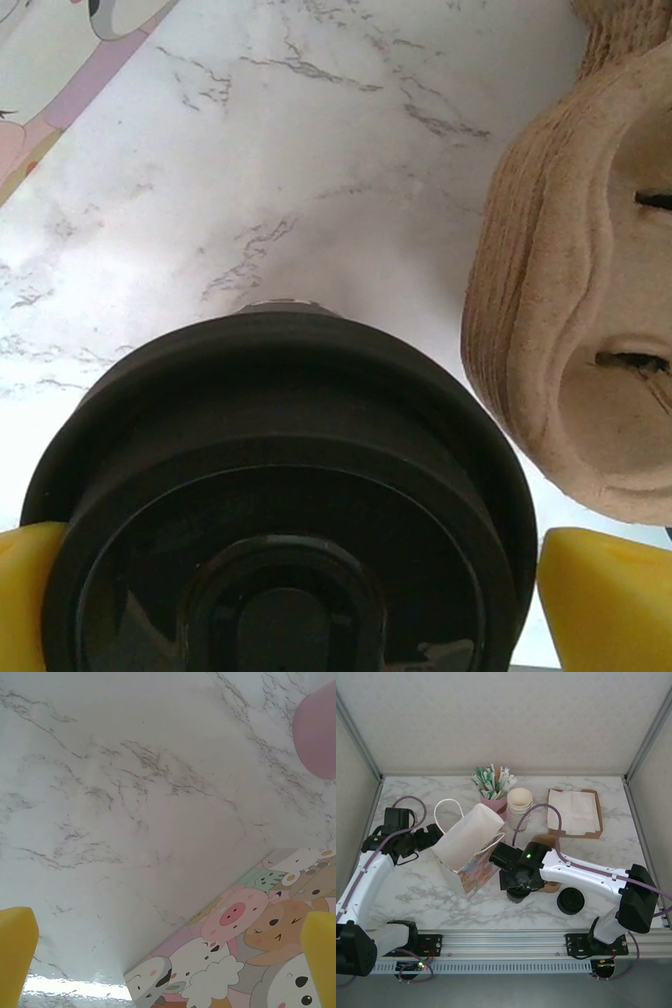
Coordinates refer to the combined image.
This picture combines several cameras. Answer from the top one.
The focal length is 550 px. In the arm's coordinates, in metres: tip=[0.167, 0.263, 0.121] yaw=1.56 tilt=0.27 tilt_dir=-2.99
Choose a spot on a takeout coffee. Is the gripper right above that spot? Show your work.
Takeout coffee: at (286, 478)
Spot straight below the gripper: (309, 550)
Error right in the image ≈ -0.002 m
Error up in the image ≈ 0.020 m
Image right, in the arm's axes = (cos(yaw), sin(yaw)) = (cos(1.56), sin(1.56)) = (0.011, 1.000)
Image up, in the arm's axes = (-sin(yaw), cos(yaw)) = (-1.000, 0.011)
Move = error right × image right + error up × image up = -0.002 × (0.011, 1.000) + 0.020 × (-1.000, 0.011) = (-0.020, -0.002) m
Goal = tip + move = (0.167, 0.263) + (-0.020, -0.002) = (0.147, 0.261) m
Distance to move = √((-0.020)² + (-0.002)²) = 0.02010 m
Lined up (within 0.02 m)? 0.02010 ≥ 0.02, so no
